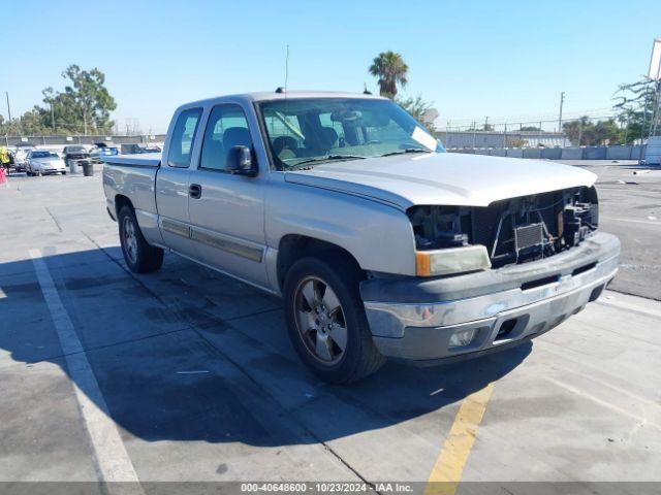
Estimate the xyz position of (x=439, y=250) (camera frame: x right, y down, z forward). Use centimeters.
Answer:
(59, 1, 300)

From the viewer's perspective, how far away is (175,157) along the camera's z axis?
553cm

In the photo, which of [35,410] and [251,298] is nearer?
[35,410]

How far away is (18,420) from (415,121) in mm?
3916

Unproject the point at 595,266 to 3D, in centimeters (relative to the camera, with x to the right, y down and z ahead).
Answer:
(172, 12, 359)

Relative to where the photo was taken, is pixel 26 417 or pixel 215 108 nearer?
pixel 26 417

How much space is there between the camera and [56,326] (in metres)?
5.06

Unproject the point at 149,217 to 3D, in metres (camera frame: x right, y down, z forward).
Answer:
(-2.00, -0.34, 6.10)

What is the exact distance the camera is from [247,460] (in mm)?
2932

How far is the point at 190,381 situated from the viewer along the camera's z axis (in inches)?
152

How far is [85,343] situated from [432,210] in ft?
10.5

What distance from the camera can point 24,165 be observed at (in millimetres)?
35125

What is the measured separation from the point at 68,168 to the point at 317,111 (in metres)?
37.7

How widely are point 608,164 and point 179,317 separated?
31.2 m

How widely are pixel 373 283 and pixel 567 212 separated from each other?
1.55m

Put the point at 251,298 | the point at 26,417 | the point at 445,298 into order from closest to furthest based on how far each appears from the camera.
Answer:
the point at 445,298
the point at 26,417
the point at 251,298

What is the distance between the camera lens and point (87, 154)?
3909cm

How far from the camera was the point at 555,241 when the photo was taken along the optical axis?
12.0 feet

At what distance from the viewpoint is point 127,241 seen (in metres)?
7.04

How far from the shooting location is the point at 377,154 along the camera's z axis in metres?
4.37

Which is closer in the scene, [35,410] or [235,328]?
[35,410]

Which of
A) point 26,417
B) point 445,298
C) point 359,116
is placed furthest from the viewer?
point 359,116

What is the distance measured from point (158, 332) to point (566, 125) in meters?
48.3
